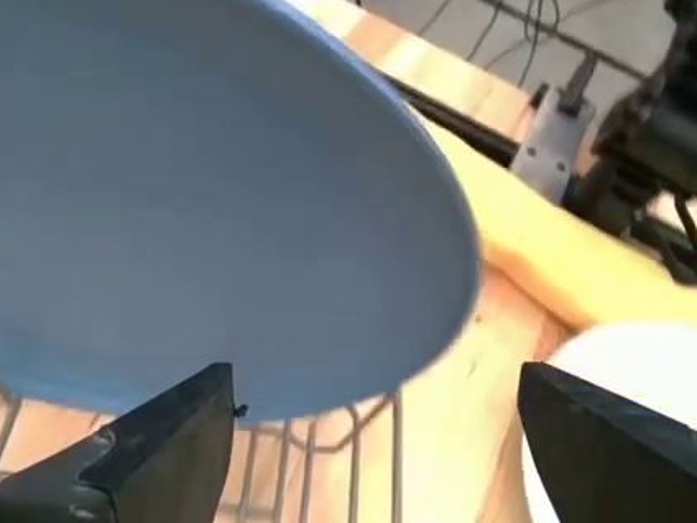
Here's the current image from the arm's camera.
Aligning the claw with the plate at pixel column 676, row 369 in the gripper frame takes 25.0 centimeters right and 13.4 centimeters down.
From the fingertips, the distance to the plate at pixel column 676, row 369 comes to 38.9 centimeters.
